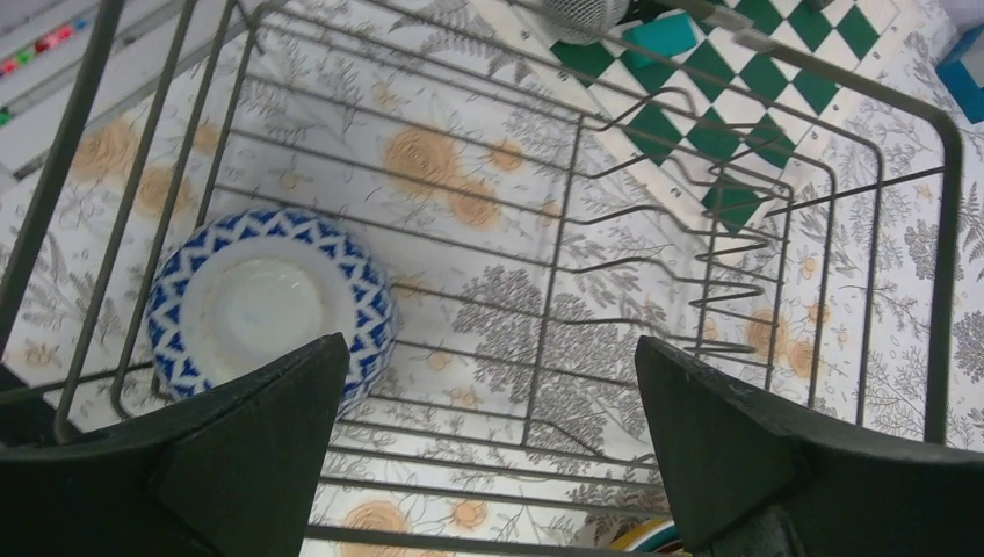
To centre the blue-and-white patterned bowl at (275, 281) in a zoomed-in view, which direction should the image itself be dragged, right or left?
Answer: right
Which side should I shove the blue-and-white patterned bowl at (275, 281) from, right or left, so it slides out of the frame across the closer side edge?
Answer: right
